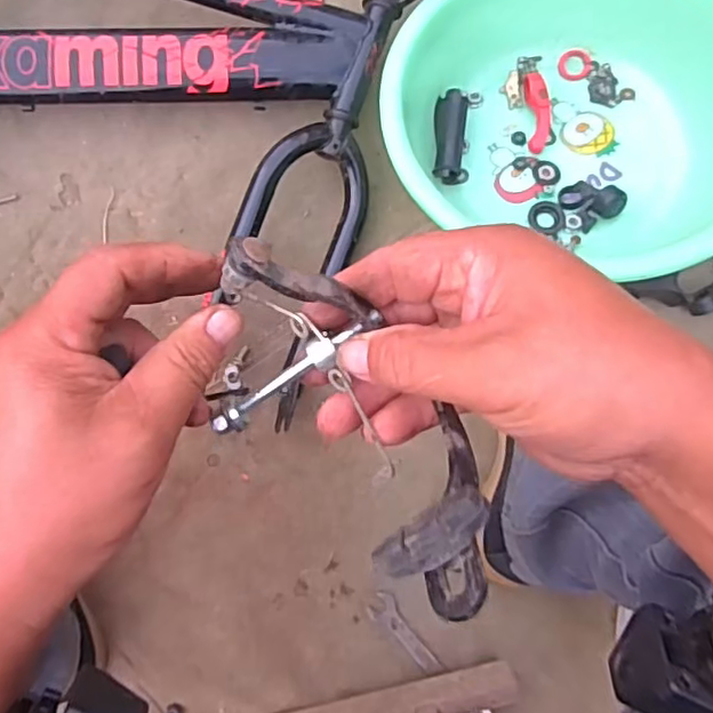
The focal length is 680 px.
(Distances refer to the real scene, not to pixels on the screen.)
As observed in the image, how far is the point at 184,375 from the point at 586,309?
140 millimetres

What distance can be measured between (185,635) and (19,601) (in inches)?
21.15

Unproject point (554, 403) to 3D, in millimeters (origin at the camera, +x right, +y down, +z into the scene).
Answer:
(60, 12, 226)

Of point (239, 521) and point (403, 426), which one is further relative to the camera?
point (239, 521)

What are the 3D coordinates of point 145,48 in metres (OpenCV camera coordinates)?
(-0.214, -0.313, 0.625)

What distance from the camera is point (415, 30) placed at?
645mm

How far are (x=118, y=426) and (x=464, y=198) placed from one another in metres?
0.584

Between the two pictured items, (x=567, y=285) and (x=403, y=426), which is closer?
(x=567, y=285)

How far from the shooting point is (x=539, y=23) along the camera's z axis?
2.412 ft

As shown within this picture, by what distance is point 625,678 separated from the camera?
28.4 centimetres

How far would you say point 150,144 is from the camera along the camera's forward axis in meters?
0.701

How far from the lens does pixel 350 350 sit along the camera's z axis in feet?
0.865

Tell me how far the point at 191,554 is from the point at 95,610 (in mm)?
108

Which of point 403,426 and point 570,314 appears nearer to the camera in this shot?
point 570,314

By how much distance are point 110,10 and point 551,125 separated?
505mm

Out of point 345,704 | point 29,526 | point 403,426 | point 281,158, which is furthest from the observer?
point 345,704

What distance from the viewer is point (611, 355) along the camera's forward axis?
22.4cm

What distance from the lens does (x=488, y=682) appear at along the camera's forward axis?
734mm

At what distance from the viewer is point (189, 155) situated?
27.89 inches

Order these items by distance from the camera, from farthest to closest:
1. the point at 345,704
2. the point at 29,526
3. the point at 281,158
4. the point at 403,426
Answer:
the point at 345,704 > the point at 281,158 > the point at 403,426 > the point at 29,526

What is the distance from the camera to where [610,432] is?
0.748 feet

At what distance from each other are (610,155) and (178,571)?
627 mm

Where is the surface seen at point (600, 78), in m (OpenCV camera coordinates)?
(0.267, -0.313, 0.746)
